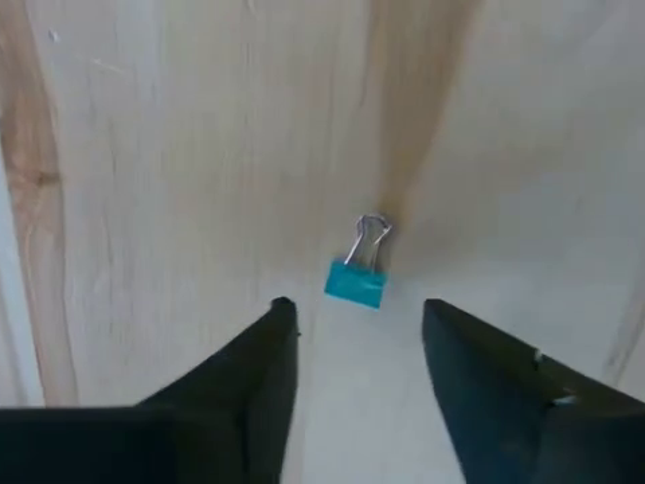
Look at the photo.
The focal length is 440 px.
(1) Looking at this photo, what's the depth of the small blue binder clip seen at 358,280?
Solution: 12.0 cm
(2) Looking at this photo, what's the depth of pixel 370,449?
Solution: 14.3 cm
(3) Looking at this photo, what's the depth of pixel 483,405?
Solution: 7.5 cm
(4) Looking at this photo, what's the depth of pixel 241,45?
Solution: 10.4 cm
